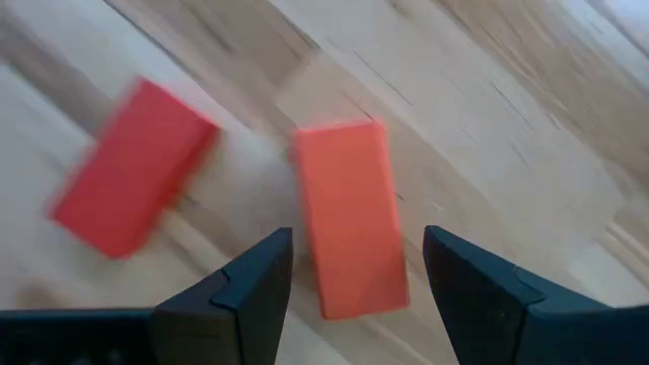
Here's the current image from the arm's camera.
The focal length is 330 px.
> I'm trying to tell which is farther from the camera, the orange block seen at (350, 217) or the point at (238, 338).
the orange block seen at (350, 217)
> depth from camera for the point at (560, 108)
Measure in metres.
0.137 m
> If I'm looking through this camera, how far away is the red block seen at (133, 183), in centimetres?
11.6 cm
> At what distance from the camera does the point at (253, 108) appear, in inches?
5.2 in
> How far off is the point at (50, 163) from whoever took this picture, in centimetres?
12.9 cm
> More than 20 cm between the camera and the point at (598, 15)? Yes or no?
no
